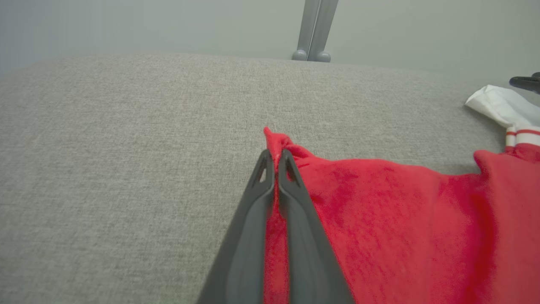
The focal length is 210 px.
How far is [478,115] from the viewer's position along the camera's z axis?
0.651 feet

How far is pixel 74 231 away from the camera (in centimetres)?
10.8

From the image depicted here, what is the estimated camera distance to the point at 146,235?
11.0cm

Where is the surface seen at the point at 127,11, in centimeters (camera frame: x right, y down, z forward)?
(-32.7, -32.4, 44.9)

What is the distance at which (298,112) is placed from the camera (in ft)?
0.584

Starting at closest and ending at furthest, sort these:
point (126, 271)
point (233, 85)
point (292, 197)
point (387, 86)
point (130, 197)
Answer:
point (292, 197) < point (126, 271) < point (130, 197) < point (233, 85) < point (387, 86)

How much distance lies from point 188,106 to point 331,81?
147 millimetres

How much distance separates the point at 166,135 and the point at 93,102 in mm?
84

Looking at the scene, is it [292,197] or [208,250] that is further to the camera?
[208,250]

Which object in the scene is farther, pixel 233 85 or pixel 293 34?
pixel 293 34

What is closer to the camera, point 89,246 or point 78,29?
point 89,246

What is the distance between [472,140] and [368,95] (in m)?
0.095

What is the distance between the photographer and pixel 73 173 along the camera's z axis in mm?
129

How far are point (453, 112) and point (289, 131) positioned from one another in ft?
0.563

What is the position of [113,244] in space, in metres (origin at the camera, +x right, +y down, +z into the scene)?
(-0.081, 0.048, 0.106)

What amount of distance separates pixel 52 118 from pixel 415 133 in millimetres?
299

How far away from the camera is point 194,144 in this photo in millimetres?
149

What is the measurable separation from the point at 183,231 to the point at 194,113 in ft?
0.310

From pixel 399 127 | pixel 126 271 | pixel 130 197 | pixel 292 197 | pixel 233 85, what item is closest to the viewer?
pixel 292 197

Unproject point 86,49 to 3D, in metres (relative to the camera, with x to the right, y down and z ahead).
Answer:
(-0.481, -0.270, 0.514)

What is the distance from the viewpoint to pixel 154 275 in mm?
100

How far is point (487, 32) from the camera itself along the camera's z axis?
1.553 feet

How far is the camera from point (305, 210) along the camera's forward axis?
71 mm
